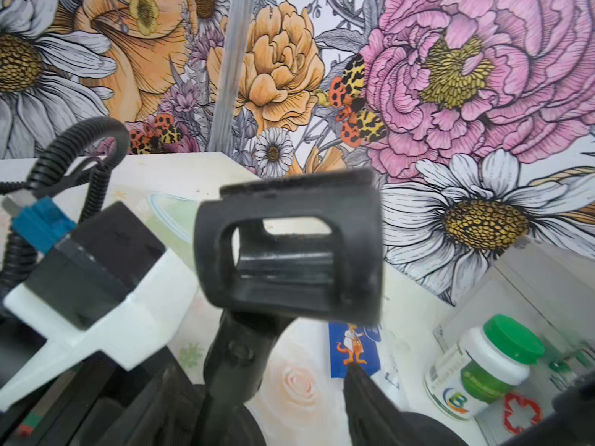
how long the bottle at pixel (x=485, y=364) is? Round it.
11 cm end to end.

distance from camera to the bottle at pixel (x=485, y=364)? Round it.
Roughly 24 cm from the viewpoint.

